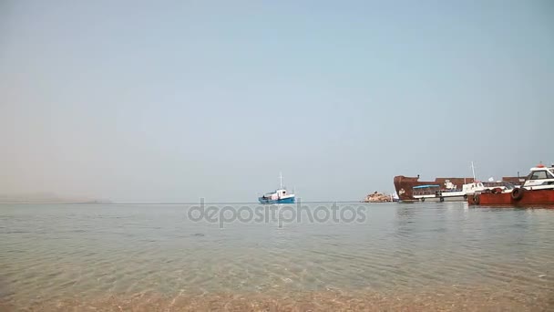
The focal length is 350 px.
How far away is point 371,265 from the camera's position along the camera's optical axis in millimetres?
8586

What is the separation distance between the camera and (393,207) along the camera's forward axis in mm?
60094

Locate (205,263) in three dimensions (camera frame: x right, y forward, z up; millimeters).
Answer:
(-1951, 9523, -2920)

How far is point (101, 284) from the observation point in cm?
715

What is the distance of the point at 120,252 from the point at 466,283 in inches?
402

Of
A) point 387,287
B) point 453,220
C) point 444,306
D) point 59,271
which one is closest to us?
point 444,306

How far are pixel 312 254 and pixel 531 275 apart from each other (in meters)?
5.56

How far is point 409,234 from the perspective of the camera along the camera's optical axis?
15680 millimetres

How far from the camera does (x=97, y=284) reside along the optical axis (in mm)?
7152

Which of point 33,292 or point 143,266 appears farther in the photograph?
point 143,266

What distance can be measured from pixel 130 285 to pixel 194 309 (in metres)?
2.29

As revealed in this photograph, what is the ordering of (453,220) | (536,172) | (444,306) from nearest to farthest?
(444,306), (453,220), (536,172)

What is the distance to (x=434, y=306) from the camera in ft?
17.7

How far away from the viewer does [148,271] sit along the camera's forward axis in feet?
27.7

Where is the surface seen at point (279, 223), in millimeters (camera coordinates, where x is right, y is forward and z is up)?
(169, 25875, -5031)

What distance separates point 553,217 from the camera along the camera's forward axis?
20609 millimetres

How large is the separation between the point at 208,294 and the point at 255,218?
28.5 metres

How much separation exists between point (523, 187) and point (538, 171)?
7.06 feet

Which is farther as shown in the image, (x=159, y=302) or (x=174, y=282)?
(x=174, y=282)

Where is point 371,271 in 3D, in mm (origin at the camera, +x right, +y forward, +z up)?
(2153, 7969, -2631)

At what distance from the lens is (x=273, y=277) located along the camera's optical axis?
7.61 metres

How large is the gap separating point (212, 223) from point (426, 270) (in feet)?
68.7
